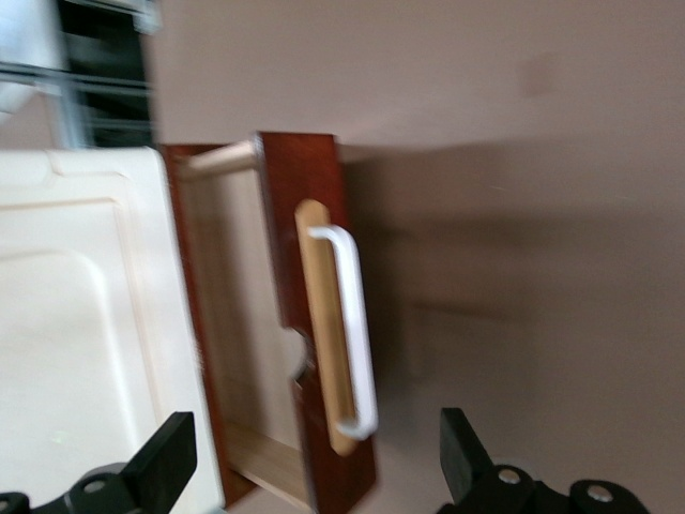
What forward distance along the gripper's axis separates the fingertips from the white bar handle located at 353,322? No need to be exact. Approx. 14 centimetres.
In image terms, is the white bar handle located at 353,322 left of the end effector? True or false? False.
